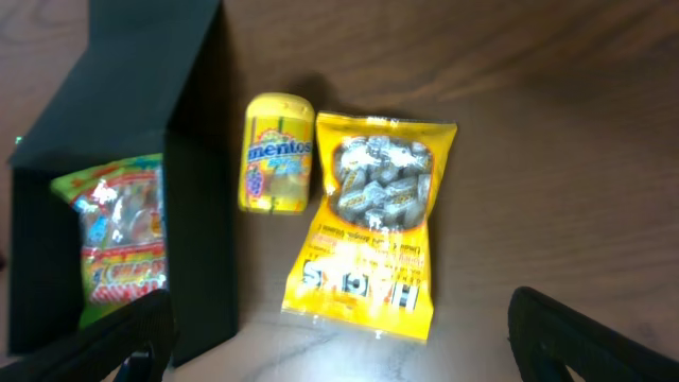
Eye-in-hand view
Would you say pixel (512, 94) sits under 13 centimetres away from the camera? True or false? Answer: False.
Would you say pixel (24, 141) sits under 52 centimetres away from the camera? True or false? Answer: True.
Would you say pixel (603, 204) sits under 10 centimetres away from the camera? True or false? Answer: False.
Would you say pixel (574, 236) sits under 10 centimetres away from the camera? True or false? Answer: False.
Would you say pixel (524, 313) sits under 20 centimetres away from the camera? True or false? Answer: True.
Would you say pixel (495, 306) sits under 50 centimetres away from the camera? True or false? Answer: True.
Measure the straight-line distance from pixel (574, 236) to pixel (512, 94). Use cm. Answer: 11.2
